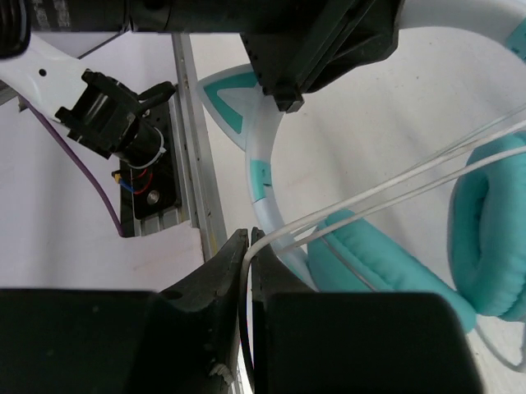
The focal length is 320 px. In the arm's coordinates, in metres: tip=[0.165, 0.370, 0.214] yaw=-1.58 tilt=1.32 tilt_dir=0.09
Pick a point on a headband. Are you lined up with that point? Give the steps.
Headband: at (267, 164)
Where the gripper would land if lowered straight down: (326, 293)
Error right in the picture ≈ 0.003 m
Error up in the picture ≈ 0.047 m
Picture right, in the arm's axes = (cos(yaw), sin(yaw)) = (cos(-1.58), sin(-1.58)) = (-0.009, -1.000)
Picture up, in the arm's axes = (-sin(yaw), cos(yaw)) = (1.000, -0.009)
Move = error right × picture right + error up × picture up = 0.003 × (-0.009, -1.000) + 0.047 × (1.000, -0.009) = (0.047, -0.003) m
New position = tip + move = (0.165, 0.370) + (0.047, -0.003) = (0.212, 0.367) m
Distance to move = √(0.047² + (-0.003)²) = 0.047 m
Lined up (within 0.02 m)? 0.047 ≥ 0.02, so no
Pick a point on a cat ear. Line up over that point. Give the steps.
Cat ear: at (226, 102)
Where the gripper would land if lowered straight down: (326, 293)
Error right in the picture ≈ -0.013 m
Error up in the picture ≈ 0.076 m
Picture right, in the arm's axes = (cos(yaw), sin(yaw)) = (cos(-1.58), sin(-1.58)) = (-0.009, -1.000)
Picture up, in the arm's axes = (-sin(yaw), cos(yaw)) = (1.000, -0.009)
Move = error right × picture right + error up × picture up = -0.013 × (-0.009, -1.000) + 0.076 × (1.000, -0.009) = (0.076, 0.012) m
New position = tip + move = (0.165, 0.370) + (0.076, 0.012) = (0.241, 0.382) m
Distance to move = √(0.076² + 0.012²) = 0.077 m
Lined up before the move (within 0.02 m)? 0.077 ≥ 0.02, so no
